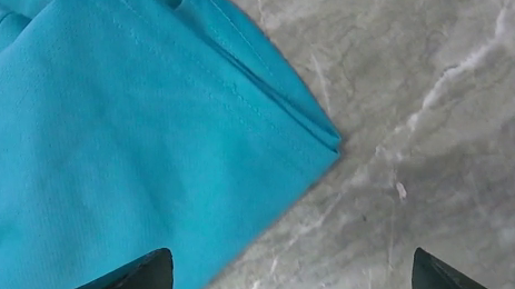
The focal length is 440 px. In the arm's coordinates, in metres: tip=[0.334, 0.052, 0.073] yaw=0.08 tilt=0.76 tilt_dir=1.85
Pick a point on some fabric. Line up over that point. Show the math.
Fabric: pixel (125, 120)
Where the gripper would land: (320, 229)
Error right in the image ≈ -0.080 m
Error up in the image ≈ 0.052 m
Image right, in the arm's axes = (cos(yaw), sin(yaw)) = (cos(0.08), sin(0.08)) = (0.997, 0.080)
Image up, in the arm's axes = (-sin(yaw), cos(yaw)) = (-0.080, 0.997)
Move = error right × image right + error up × image up = -0.080 × (0.997, 0.080) + 0.052 × (-0.080, 0.997) = (-0.084, 0.045) m
Target = tip + move = (0.334, 0.052) + (-0.084, 0.045) = (0.250, 0.097) m
Length of the move = √((-0.084)² + 0.045²) = 0.095 m
Lined up before the move (within 0.02 m)? 0.095 ≥ 0.02, so no
